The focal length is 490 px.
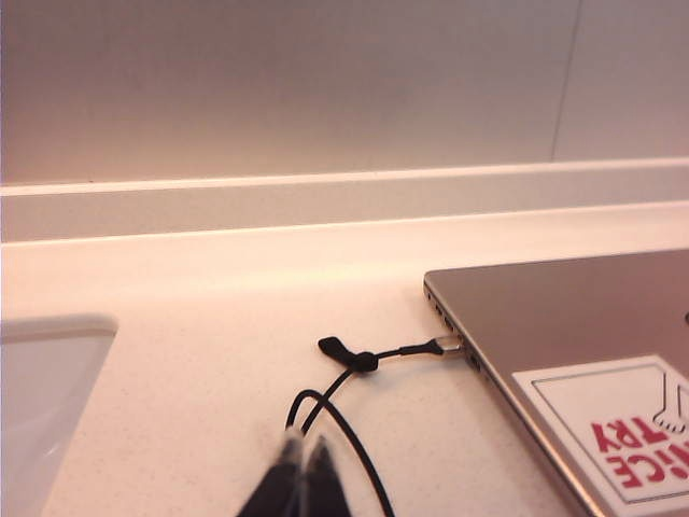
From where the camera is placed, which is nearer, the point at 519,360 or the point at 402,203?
the point at 519,360

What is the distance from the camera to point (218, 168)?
494 millimetres

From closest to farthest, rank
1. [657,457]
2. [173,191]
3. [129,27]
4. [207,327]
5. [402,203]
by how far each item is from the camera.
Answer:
[657,457] < [207,327] < [129,27] < [173,191] < [402,203]

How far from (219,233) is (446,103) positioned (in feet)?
0.888

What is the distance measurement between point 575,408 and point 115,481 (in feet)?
0.732

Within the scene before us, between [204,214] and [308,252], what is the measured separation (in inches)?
4.76

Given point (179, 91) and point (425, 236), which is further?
point (425, 236)

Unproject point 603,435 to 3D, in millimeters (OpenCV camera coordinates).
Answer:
(116, 82, 228)

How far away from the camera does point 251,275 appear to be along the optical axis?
0.420m

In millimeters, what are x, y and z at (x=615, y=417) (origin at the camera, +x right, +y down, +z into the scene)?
(127, 77, 239)

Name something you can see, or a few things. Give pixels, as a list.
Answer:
- cord [355, 361]

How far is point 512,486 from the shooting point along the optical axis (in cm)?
22.7

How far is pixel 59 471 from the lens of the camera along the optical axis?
0.768 feet

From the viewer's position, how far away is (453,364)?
1.015 ft

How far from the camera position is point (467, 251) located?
468 mm

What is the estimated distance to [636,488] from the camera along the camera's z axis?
202 mm

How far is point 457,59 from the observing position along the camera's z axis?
0.489 meters

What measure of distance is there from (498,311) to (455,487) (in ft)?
0.437
